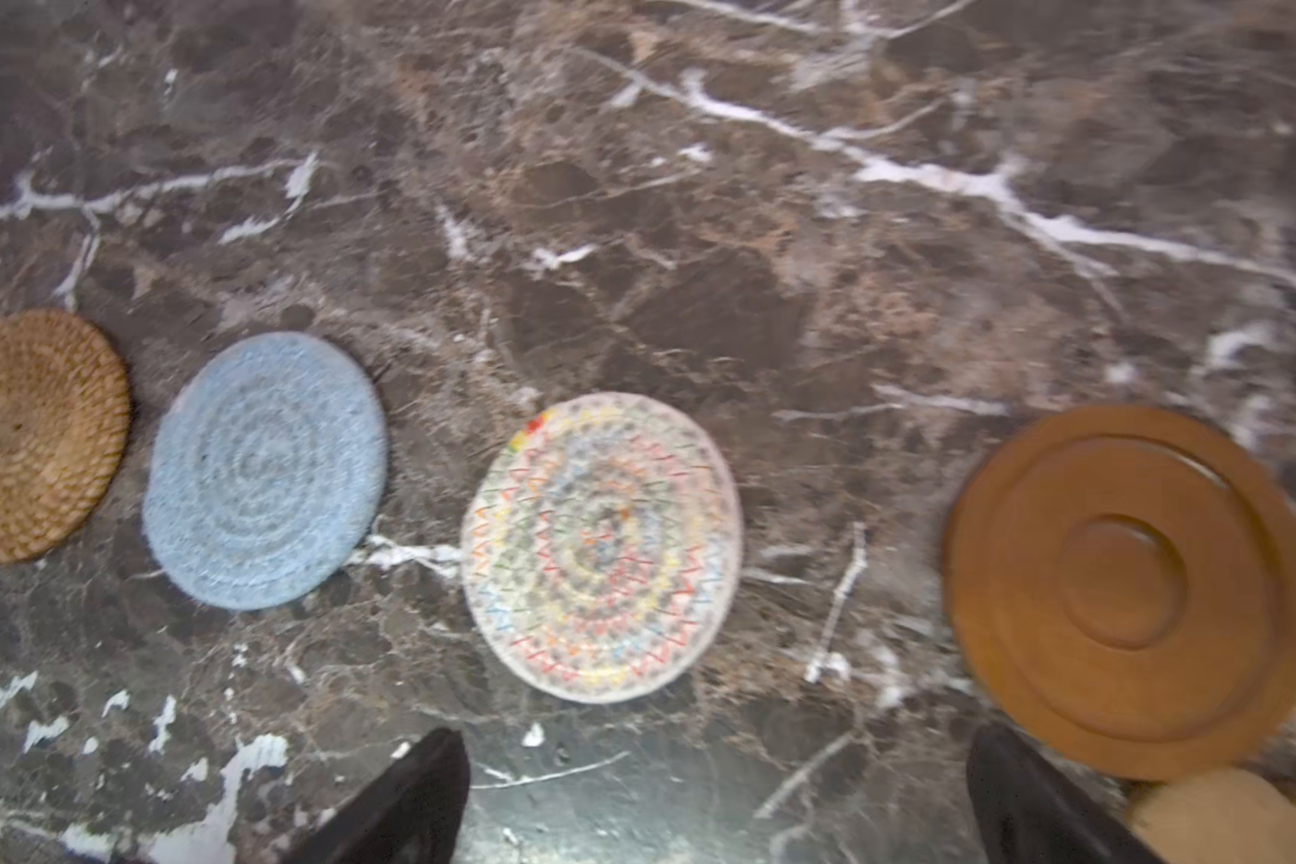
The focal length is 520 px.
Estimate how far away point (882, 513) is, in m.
0.186
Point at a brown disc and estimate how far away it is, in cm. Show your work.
Position in the image: (1130, 563)
Opposite edges: (1011, 715), (1260, 466)
Apparent size = √((1260 - 1011)² + (715 - 466)²) = 352 px
Real size ≈ 10.9 cm
Depth = focal length × real size / apparent size = 520 × 10.9 / 352 = 16.1 cm
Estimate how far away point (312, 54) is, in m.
0.245
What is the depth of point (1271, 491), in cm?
16.4
